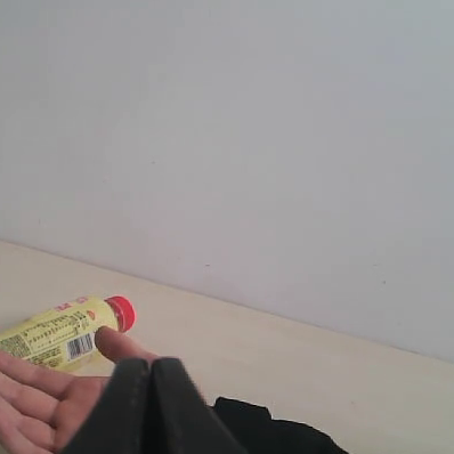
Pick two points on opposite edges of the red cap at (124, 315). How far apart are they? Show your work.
Actual size ≈ 3.9 cm
Edges: (115, 295), (130, 327)
Apparent size = √((130 − 115)² + (327 − 295)²) = 35 px
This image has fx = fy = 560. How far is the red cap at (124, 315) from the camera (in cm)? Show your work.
Depth = focal length × actual size ÷ apparent size = 560 × 3.9 ÷ 35 = 62.4 cm
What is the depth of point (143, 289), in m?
0.738
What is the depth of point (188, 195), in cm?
70.3
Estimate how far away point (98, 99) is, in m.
0.691
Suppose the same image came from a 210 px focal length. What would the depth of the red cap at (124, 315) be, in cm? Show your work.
Depth = focal length × actual size ÷ apparent size = 210 × 3.9 ÷ 35 = 23.4 cm
